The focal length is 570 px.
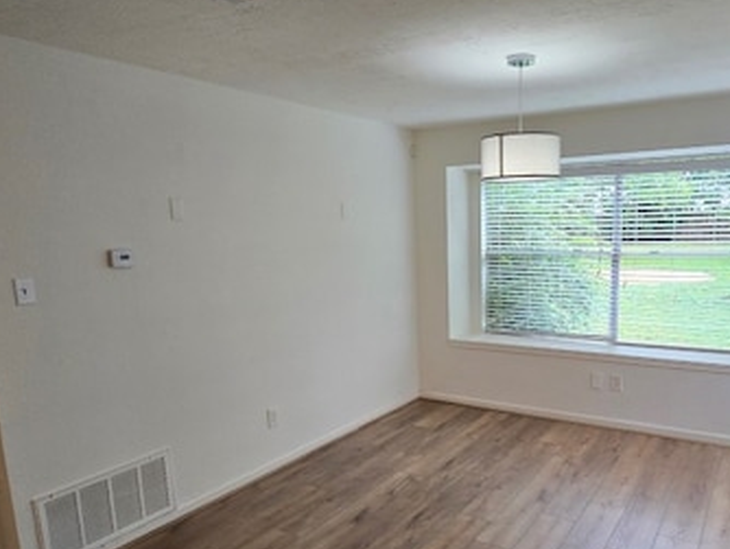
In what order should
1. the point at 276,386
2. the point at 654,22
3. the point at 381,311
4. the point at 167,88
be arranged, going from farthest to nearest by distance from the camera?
the point at 381,311
the point at 276,386
the point at 167,88
the point at 654,22

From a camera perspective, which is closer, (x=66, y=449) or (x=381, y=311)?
(x=66, y=449)

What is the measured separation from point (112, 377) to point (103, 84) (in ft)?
4.64

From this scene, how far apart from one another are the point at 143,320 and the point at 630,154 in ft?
11.0

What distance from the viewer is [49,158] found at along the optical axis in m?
2.85

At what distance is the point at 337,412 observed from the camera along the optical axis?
437 cm

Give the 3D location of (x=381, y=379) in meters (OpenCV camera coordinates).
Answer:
(0.17, 0.91, 4.81)

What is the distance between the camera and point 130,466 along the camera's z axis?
3.08 metres

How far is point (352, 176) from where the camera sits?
14.6 ft

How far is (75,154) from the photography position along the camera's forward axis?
2.94 meters

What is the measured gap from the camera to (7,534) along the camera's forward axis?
2.71 meters

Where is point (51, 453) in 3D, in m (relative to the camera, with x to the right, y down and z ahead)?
(-1.42, 0.85, 2.81)

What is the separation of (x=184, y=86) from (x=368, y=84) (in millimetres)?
987

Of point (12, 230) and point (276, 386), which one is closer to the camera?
point (12, 230)

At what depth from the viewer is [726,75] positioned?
3093mm

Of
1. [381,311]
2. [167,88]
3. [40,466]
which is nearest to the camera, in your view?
[40,466]

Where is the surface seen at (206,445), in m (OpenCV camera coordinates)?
(-0.91, 1.03, 3.47)

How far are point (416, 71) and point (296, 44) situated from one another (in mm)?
727

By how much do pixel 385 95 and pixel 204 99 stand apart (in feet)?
3.49

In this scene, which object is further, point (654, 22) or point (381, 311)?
point (381, 311)

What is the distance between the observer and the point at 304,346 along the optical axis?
409 centimetres

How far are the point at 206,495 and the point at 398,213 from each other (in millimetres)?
2663

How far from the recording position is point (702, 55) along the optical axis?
2.75 metres
